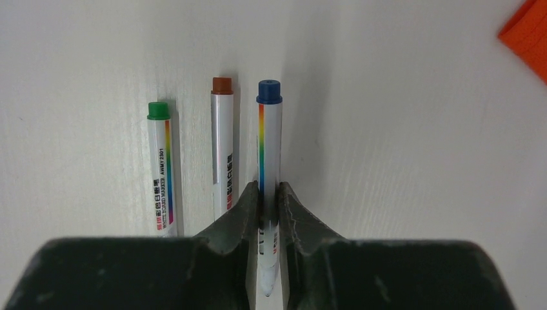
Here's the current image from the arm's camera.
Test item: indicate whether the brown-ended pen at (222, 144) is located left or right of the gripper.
left
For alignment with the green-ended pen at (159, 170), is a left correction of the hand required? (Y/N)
Y
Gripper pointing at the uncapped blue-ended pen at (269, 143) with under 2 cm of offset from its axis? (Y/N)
N
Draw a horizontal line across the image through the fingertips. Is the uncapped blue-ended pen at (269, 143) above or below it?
above
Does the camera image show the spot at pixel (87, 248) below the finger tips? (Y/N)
Y
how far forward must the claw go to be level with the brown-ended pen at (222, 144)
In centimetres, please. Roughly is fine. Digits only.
1
